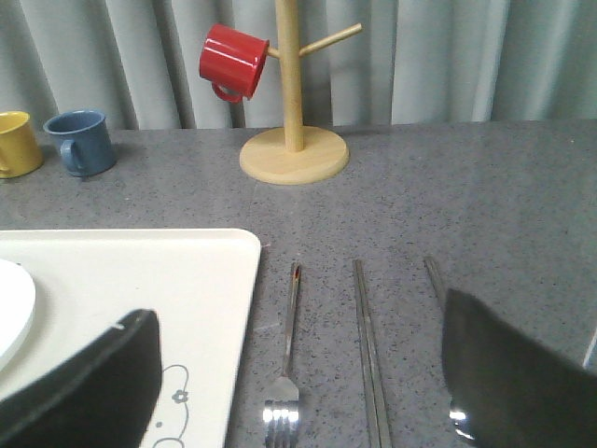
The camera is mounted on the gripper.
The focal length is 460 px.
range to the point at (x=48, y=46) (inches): 26.1
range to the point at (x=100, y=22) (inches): 26.1
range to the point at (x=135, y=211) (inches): 21.2
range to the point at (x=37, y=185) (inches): 23.6
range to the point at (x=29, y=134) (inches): 24.4
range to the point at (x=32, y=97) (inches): 28.9
